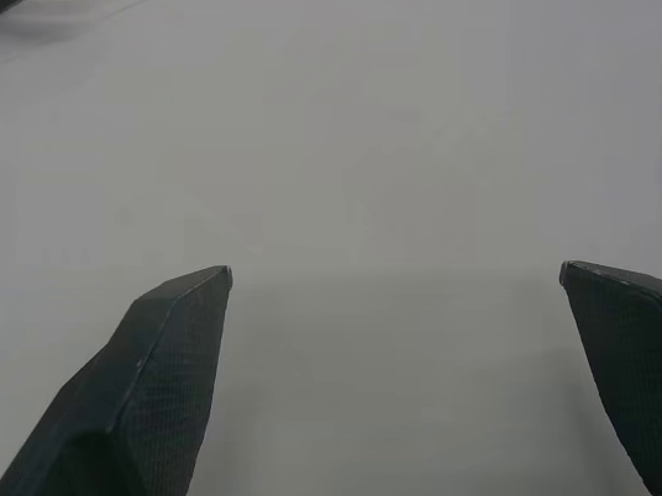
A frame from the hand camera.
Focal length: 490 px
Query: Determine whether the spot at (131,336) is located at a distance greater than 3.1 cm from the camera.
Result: Yes.
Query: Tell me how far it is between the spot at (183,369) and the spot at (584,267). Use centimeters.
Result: About 7.4 cm.
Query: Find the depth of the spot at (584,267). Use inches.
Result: 3.6 in, roughly.
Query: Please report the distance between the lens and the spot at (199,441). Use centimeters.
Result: It's roughly 7.8 cm from the lens.
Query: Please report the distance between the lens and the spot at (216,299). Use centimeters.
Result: Approximately 9.1 cm.
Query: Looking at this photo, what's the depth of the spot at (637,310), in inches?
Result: The spot at (637,310) sits about 2.9 in away.
